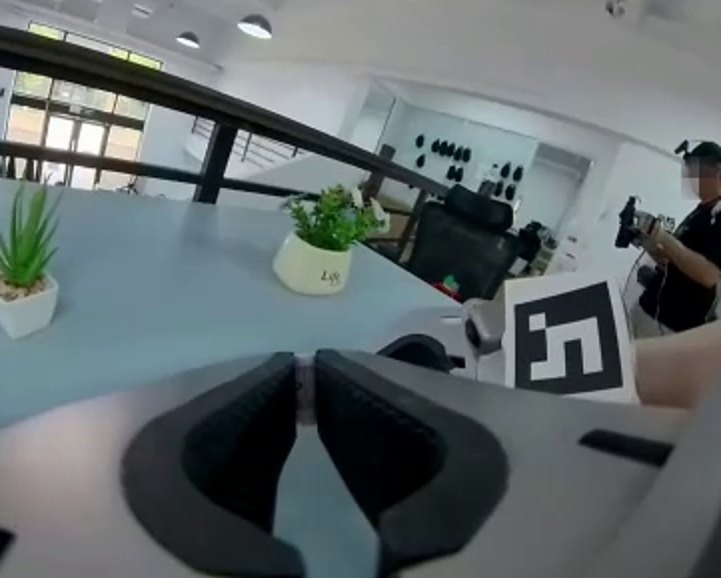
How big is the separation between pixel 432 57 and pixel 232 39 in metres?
4.184

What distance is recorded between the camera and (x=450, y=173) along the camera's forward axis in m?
5.172

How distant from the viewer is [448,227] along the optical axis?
4.831 ft

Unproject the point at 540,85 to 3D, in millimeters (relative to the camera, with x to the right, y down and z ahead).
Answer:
(2141, -2117, 2738)

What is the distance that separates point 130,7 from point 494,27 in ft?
19.462

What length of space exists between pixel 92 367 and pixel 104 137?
598.5cm

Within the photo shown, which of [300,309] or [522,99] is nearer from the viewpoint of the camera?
[300,309]

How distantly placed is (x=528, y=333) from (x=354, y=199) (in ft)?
1.113

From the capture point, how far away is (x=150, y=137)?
387.9cm

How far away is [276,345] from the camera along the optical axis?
0.343 meters

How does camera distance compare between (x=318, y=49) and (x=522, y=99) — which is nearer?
(x=522, y=99)

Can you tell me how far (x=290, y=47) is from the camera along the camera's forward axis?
3.921m

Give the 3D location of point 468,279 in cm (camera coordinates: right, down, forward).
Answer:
(50.1, -3.5, 142.4)

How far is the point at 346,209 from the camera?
1.478 ft

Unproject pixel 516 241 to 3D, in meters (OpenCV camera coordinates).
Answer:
(0.771, -0.206, 1.448)

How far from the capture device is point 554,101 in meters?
2.739

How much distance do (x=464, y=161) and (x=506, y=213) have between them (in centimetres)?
415.1

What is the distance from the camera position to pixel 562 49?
8.100 feet

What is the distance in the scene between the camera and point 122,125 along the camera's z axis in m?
3.720

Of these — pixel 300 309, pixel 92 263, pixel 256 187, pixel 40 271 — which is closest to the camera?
pixel 40 271

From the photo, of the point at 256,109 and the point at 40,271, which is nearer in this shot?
the point at 40,271

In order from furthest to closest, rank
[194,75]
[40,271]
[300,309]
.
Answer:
[194,75] → [300,309] → [40,271]

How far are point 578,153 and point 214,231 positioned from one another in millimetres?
5734
